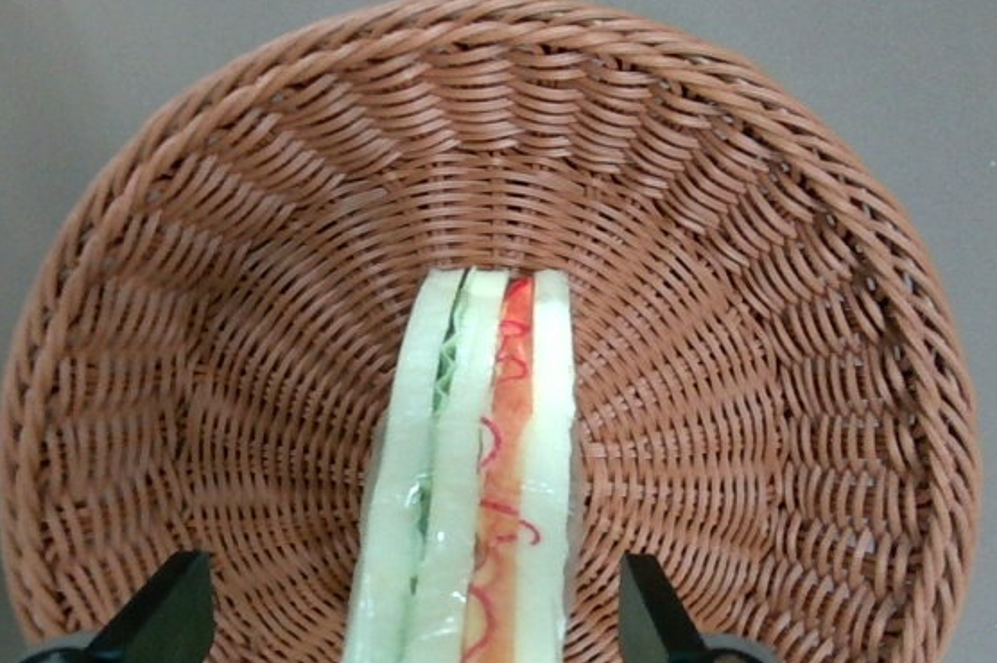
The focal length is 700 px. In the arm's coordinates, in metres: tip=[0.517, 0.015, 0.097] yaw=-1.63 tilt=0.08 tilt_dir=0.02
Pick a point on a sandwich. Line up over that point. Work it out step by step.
Sandwich: pixel (468, 527)
Spot straight below the gripper: (421, 563)
Offset right in the image ≈ 0.012 m
Offset up in the image ≈ 0.008 m
Image right, in the arm's axes = (cos(yaw), sin(yaw)) = (cos(-1.63), sin(-1.63)) = (-0.059, -0.998)
Image up, in the arm's axes = (-sin(yaw), cos(yaw)) = (0.998, -0.059)
Move = offset right * image right + offset up * image up = 0.012 * (-0.059, -0.998) + 0.008 * (0.998, -0.059) = (0.007, -0.012) m
Target = tip + move = (0.517, 0.015) + (0.007, -0.012) = (0.524, 0.003) m
Length of the move = sqrt(0.007^2 + (-0.012)^2) = 0.014 m
Lined up already (within 0.02 m)? 0.014 < 0.02, so yes
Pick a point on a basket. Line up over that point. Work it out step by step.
Basket: pixel (198, 260)
Spot straight below the gripper: (421, 563)
Offset right in the image ≈ -0.078 m
Offset up in the image ≈ 0.075 m
Image right, in the arm's axes = (cos(yaw), sin(yaw)) = (cos(-1.63), sin(-1.63)) = (-0.059, -0.998)
Image up, in the arm's axes = (-sin(yaw), cos(yaw)) = (0.998, -0.059)
Move = offset right * image right + offset up * image up = -0.078 * (-0.059, -0.998) + 0.075 * (0.998, -0.059) = (0.079, 0.073) m
Target = tip + move = (0.517, 0.015) + (0.079, 0.073) = (0.596, 0.088) m
Length of the move = sqrt(0.079^2 + 0.073^2) = 0.108 m
Lined up already (within 0.02 m)? 0.108 >= 0.02, so no
